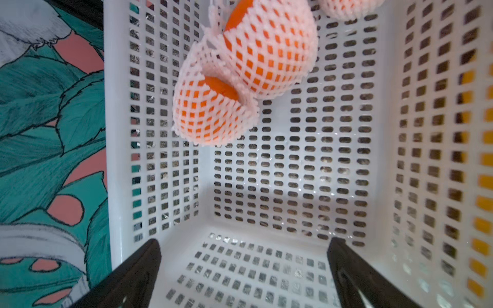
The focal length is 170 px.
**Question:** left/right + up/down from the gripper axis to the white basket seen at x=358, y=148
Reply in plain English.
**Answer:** Move 4.4 inches right and 0.5 inches up to align with the white basket.

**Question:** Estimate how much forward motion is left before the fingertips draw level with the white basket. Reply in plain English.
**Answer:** Roughly 3.4 inches.

